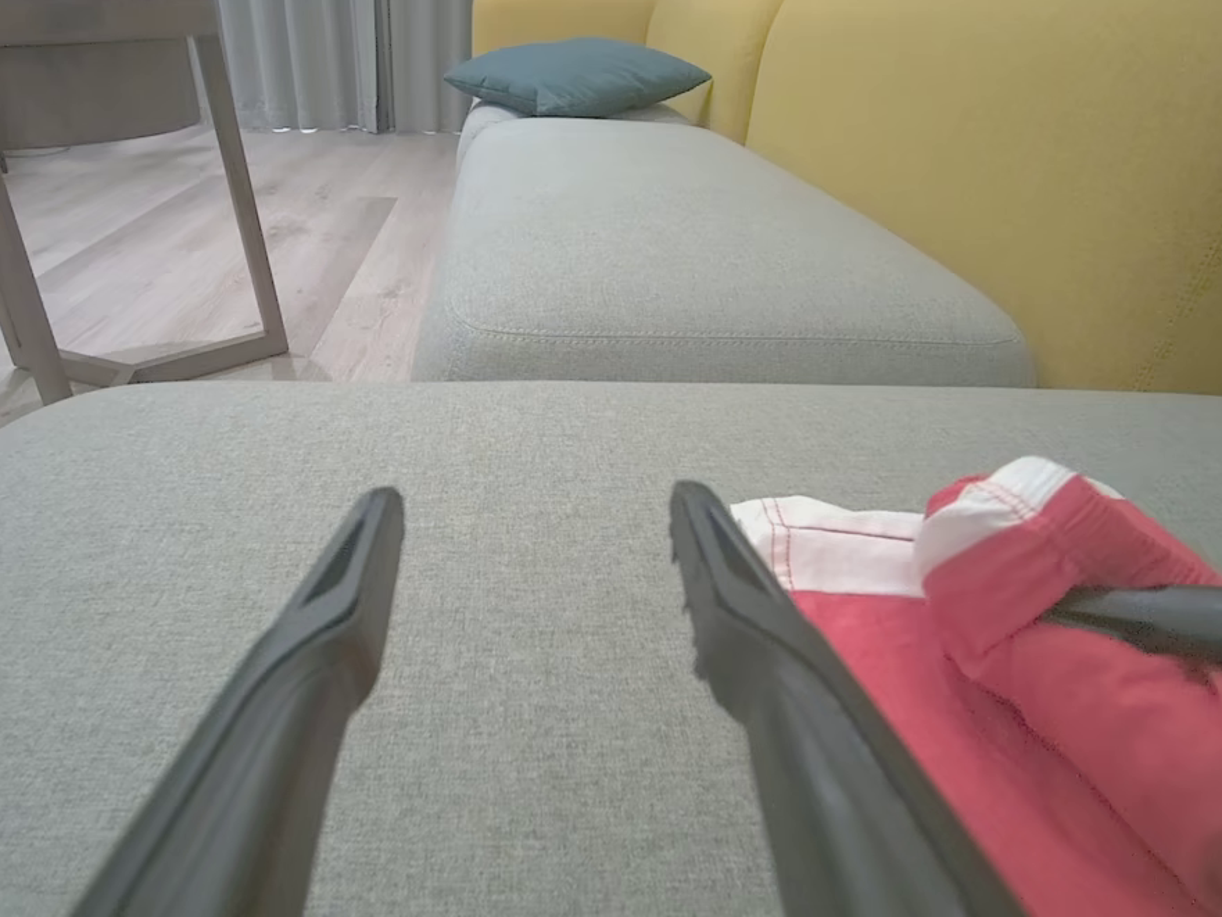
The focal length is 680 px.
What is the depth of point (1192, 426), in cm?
37.2
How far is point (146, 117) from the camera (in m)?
0.832
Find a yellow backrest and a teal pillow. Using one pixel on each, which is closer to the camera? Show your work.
Yellow backrest: at (1103, 103), depth ≈ 57.2 cm
Teal pillow: at (591, 75), depth ≈ 150.7 cm
Depths: 57.2 < 150.7
Answer: yellow backrest
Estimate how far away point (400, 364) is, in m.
1.229
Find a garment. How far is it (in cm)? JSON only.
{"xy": [1078, 738], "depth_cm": 17.0}
